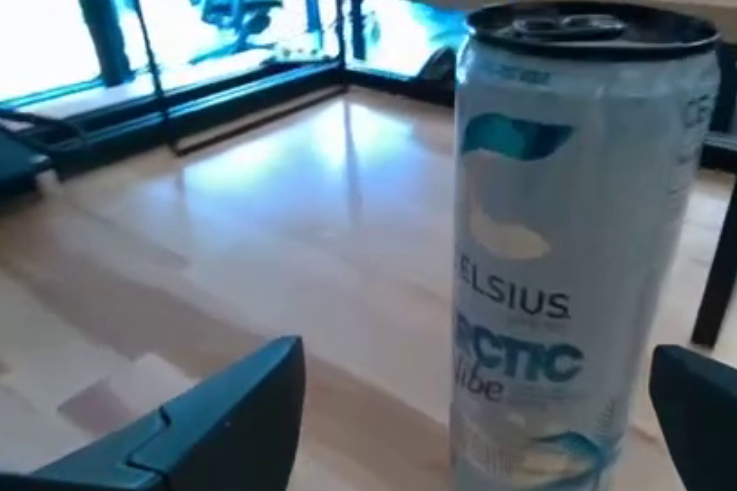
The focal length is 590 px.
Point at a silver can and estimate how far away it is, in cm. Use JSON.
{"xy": [589, 75], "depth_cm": 11.3}
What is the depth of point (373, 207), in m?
0.397
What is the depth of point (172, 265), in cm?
33.7
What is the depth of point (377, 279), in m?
0.324
